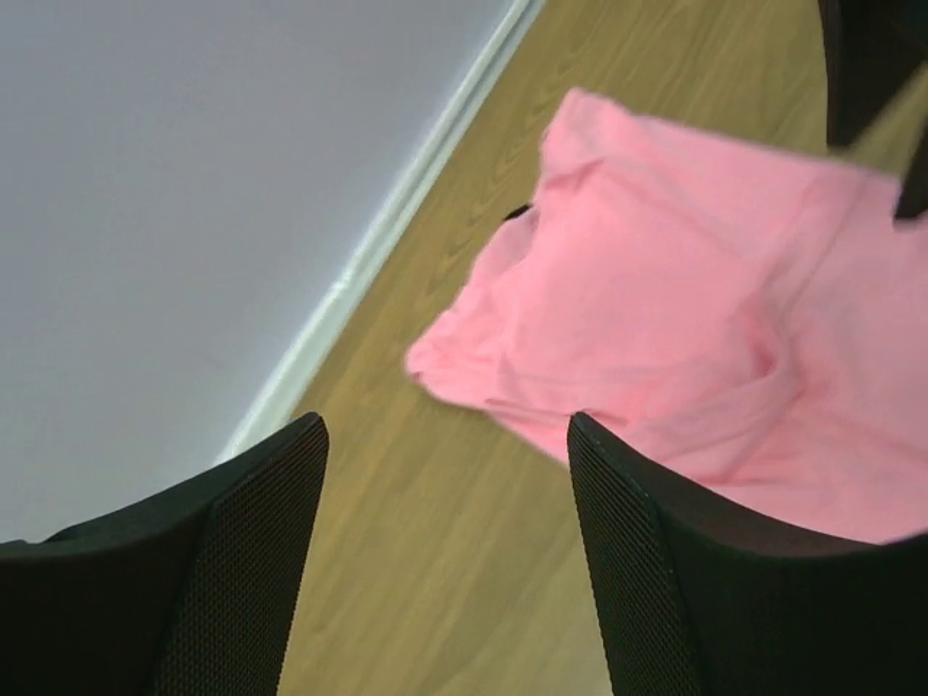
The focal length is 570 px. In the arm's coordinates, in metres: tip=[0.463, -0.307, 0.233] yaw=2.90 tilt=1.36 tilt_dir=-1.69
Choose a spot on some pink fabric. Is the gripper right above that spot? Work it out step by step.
Pink fabric: pixel (711, 293)
Spot straight below the gripper: (644, 525)
Offset right in the picture: about 0.059 m
Offset up in the picture: about 0.129 m
Picture right, in the arm's axes = (cos(yaw), sin(yaw)) = (cos(2.90), sin(2.90)) = (-0.971, 0.239)
Picture up, in the arm's axes = (-sin(yaw), cos(yaw)) = (-0.239, -0.971)
Move = offset right * picture right + offset up * picture up = 0.059 * (-0.971, 0.239) + 0.129 * (-0.239, -0.971) = (-0.088, -0.111) m
Target = tip + move = (0.463, -0.307) + (-0.088, -0.111) = (0.375, -0.418) m
Length of the move = sqrt((-0.088)^2 + (-0.111)^2) = 0.142 m
Lined up (within 0.02 m)? 0.142 >= 0.02, so no
